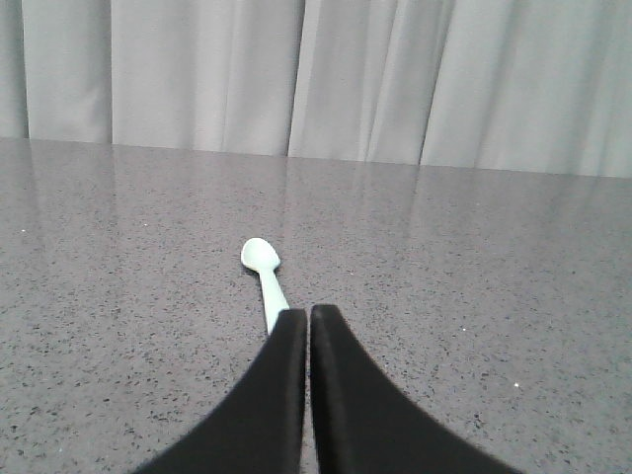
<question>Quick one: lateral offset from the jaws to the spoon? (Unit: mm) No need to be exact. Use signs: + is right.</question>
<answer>-34</answer>
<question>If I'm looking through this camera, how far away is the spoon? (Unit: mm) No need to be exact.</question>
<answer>411</answer>
